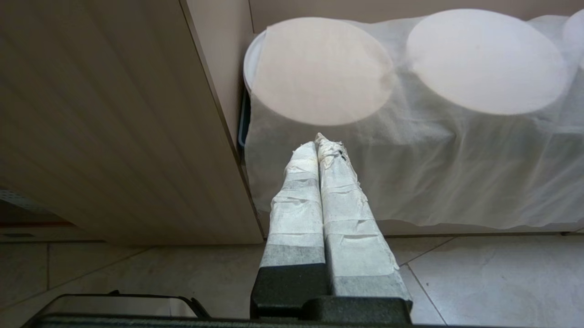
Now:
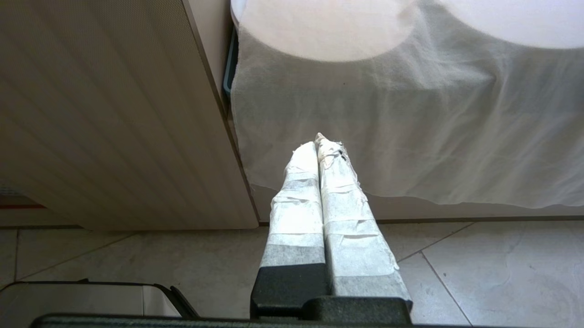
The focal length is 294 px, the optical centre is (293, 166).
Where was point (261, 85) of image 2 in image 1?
[269, 141]
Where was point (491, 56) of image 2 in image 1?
[452, 118]
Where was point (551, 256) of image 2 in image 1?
[521, 267]
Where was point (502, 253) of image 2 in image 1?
[478, 265]
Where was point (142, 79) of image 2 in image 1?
[177, 142]
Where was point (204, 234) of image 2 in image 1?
[214, 248]
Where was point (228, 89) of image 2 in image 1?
[242, 143]
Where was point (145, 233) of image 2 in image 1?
[161, 247]
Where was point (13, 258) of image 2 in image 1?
[45, 269]
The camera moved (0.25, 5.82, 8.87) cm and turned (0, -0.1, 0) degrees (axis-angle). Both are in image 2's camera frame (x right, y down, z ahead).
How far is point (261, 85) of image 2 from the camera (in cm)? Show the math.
Match in image 1: (269, 141)
Lens distortion: small
Without the rotation = (269, 141) rotated by (0, 0.1, 0) degrees = (270, 141)
Parallax in y = 141 - 85 = 56 px
Pixels from centre = 141 - 166 = -25 px
Depth = (focal length * move down - pixels from centre * move ahead) / parallax = (294 * 5.82 - (-25) * 8.87) / 56 = (1711.08 - (-221.75)) / 56 = 1932.83 / 56 = 34.5 cm
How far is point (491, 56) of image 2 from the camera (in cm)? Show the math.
Match in image 1: (452, 118)
Lens distortion: small
Without the rotation = (452, 118) rotated by (0, 0.1, 0) degrees = (453, 118)
Parallax in y = 118 - 56 = 62 px
Pixels from centre = 118 - 166 = -48 px
Depth = (focal length * move down - pixels from centre * move ahead) / parallax = (294 * 5.82 - (-48) * 8.87) / 62 = (1711.08 - (-425.76)) / 62 = 2136.84 / 62 = 34.5 cm
